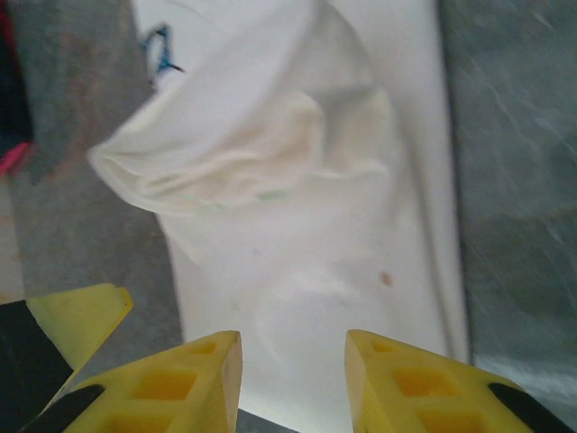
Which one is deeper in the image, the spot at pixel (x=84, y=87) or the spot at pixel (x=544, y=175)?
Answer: The spot at pixel (x=84, y=87)
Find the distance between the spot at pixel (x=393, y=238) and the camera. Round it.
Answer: 0.16 metres
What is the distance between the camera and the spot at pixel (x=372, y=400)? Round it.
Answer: 0.06 metres
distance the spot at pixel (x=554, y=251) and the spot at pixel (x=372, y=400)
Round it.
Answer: 0.10 metres
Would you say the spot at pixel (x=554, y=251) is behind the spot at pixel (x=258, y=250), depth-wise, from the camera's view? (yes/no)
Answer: No
